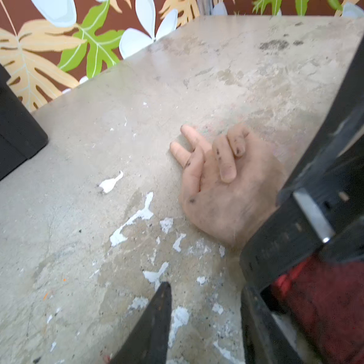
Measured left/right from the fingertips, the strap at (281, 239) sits 3.1 centimetres right.
